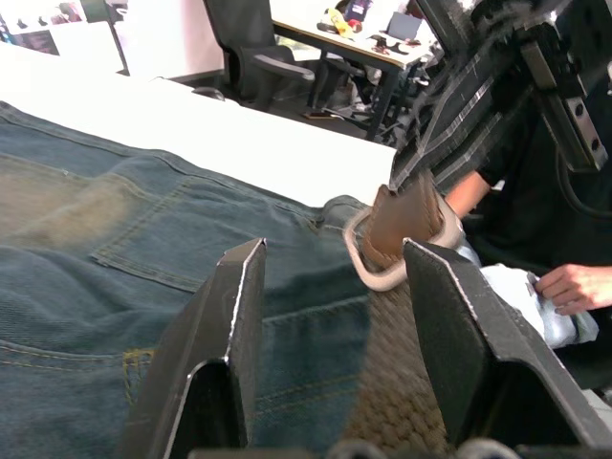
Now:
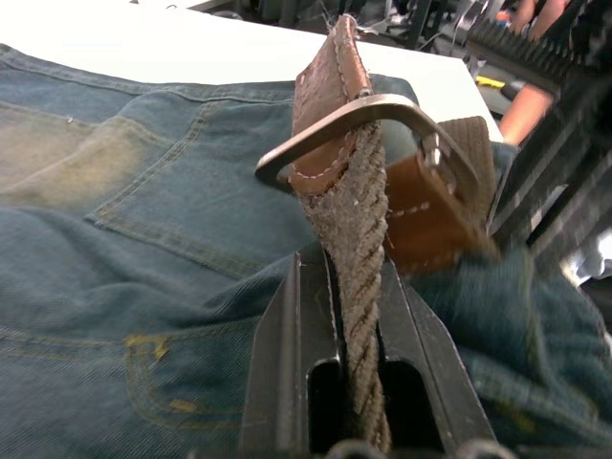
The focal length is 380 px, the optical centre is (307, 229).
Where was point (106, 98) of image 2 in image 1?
[102, 157]
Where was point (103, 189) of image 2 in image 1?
[103, 234]
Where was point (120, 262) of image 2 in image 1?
[120, 294]
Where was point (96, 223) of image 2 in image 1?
[98, 261]
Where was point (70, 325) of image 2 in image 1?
[81, 342]
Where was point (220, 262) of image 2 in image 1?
hidden
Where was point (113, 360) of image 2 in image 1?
[118, 370]
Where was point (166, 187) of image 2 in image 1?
[156, 235]
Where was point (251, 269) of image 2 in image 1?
hidden
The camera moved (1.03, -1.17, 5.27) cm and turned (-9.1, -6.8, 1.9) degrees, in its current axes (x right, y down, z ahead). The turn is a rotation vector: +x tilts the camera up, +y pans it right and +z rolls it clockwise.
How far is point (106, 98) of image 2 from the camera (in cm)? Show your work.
Same point in image 1: (102, 157)
Lens distortion: small
With the camera's turn undone = (102, 157) rotated by (9.1, 6.8, -1.9) degrees = (147, 104)
Parallax in x = 147 - 106 = 41 px
Pixels from centre = 147 - 307 = -160 px
Depth = (focal length * move right - pixels from centre * move ahead) / parallax = (380 * 1.03 - (-160) * 5.27) / 41 = (391.4 - (-843.2)) / 41 = 1234.6 / 41 = 30.1 cm
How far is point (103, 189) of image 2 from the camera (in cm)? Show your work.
Same point in image 1: (103, 234)
Lens distortion: small
With the camera's turn undone = (103, 234) rotated by (9.1, 6.8, -1.9) degrees = (156, 180)
Parallax in x = 156 - 103 = 53 px
Pixels from centre = 156 - 307 = -151 px
Depth = (focal length * move right - pixels from centre * move ahead) / parallax = (380 * 1.03 - (-151) * 5.27) / 53 = (391.4 - (-795.77)) / 53 = 1187.17 / 53 = 22.4 cm
